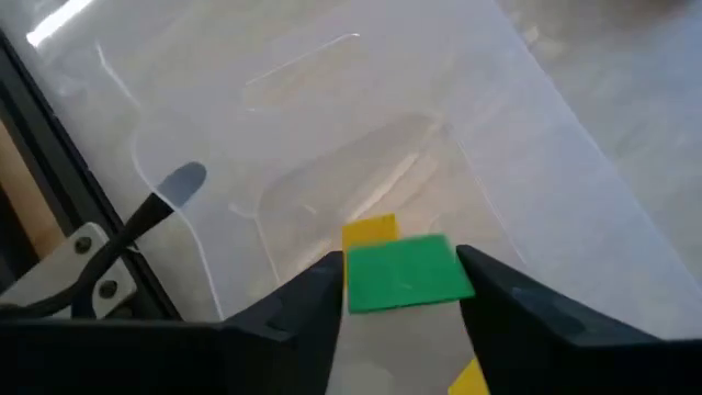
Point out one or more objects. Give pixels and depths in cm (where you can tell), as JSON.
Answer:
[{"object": "green block", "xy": [406, 272], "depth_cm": 9.1}, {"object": "yellow block", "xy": [370, 229]}]

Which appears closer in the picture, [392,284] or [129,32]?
[392,284]

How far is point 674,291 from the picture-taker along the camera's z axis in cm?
16.1

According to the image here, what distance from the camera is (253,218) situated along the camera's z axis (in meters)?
0.21

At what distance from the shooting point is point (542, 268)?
0.17m

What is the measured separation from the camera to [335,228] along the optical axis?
0.20m

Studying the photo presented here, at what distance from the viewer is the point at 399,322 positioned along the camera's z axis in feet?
0.59

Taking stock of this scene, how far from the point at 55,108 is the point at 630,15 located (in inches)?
14.74

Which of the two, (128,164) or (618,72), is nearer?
(618,72)

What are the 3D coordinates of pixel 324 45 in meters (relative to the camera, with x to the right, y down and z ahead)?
(-0.019, -0.099, 0.225)

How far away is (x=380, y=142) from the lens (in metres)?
0.20

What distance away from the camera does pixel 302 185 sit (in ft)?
0.67

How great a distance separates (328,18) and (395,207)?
0.439 ft

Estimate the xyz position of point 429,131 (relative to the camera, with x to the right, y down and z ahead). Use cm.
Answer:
(4.2, -3.9, 20.0)

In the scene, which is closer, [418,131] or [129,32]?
[418,131]

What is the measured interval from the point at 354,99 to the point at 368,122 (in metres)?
0.02

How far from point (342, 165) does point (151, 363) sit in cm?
17.2

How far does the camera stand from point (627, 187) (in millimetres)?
175
